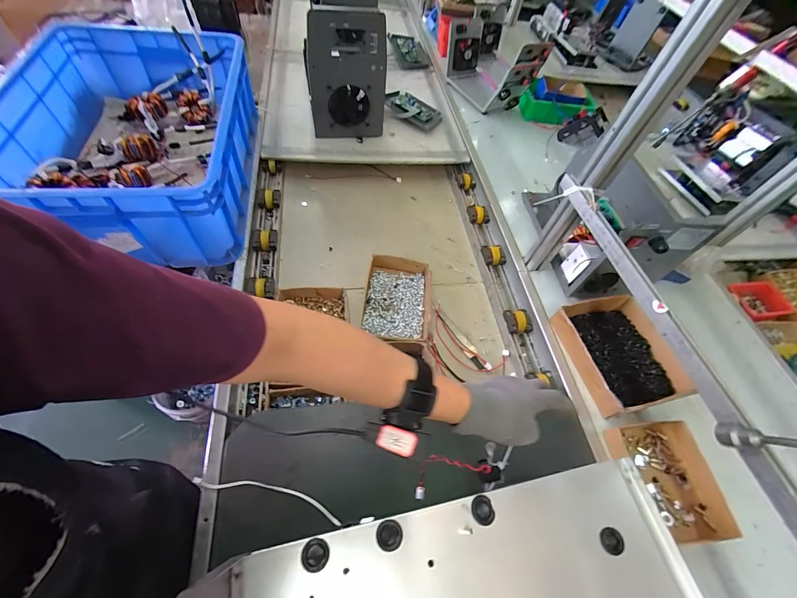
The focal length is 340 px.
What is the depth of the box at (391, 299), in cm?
79.5
